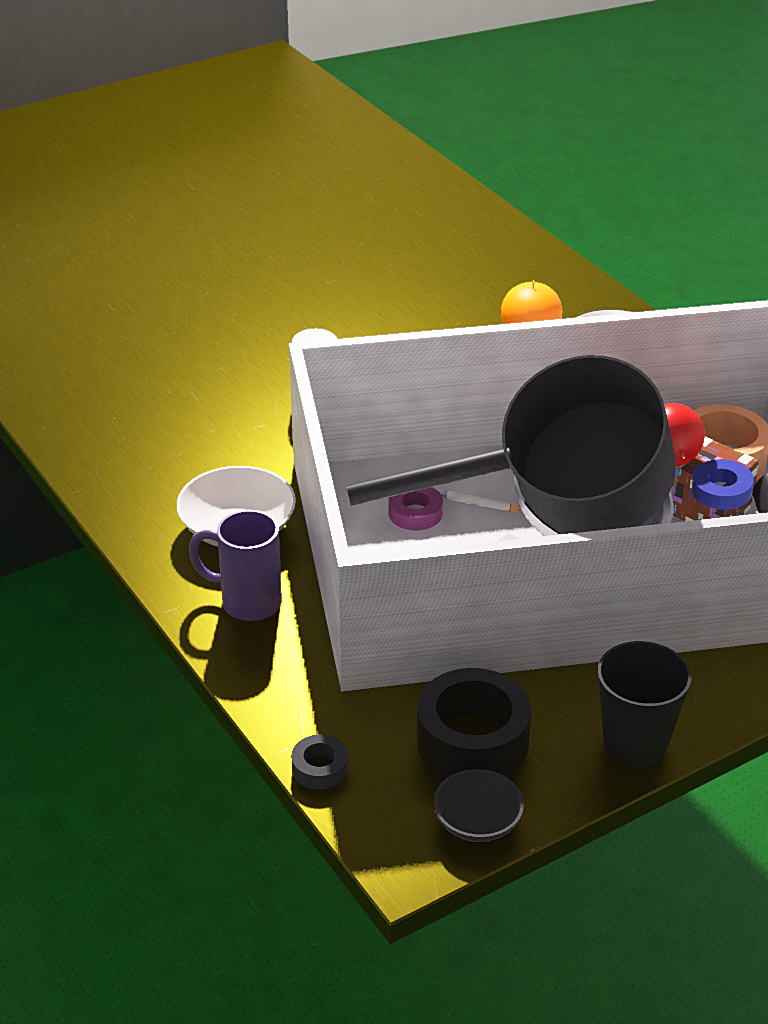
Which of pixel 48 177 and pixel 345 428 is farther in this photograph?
pixel 48 177

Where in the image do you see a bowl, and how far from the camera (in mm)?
(478, 805), 1714 mm

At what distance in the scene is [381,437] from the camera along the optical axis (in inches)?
83.93

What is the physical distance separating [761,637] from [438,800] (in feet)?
1.40

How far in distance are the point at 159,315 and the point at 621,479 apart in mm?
798

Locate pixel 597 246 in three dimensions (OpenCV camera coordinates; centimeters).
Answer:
(52.8, -65.6, 439.1)

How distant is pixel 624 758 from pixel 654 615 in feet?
0.56

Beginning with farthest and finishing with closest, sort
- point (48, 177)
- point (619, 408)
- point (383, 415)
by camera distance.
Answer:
1. point (48, 177)
2. point (383, 415)
3. point (619, 408)

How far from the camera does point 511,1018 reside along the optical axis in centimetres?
263.6

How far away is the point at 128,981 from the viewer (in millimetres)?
2687

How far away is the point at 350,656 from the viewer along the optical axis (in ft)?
5.95

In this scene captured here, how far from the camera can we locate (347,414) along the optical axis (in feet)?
6.90

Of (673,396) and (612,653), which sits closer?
(612,653)

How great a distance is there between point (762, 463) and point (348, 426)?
0.49 meters

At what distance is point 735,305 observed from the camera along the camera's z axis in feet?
6.91

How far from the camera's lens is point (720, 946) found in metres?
2.74

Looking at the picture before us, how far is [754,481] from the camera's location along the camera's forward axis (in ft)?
6.72

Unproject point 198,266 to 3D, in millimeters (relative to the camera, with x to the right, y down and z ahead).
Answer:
(-262, -346, 2504)
